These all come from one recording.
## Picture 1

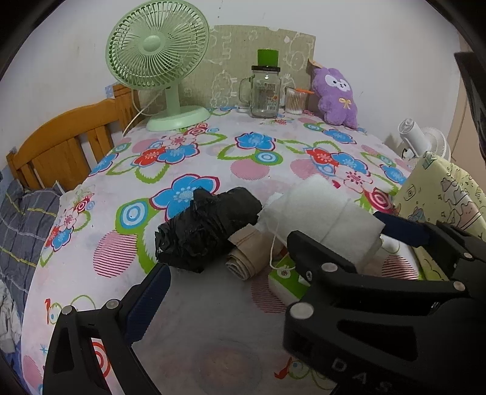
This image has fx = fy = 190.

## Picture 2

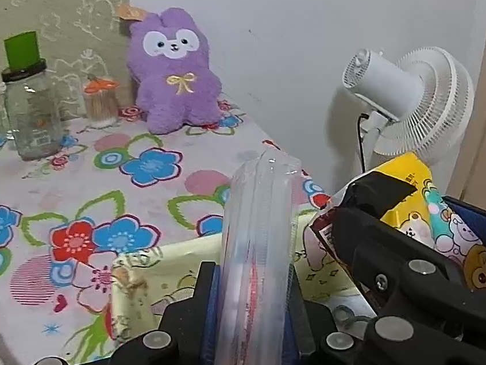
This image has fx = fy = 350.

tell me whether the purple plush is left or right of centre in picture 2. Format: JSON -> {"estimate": "left"}
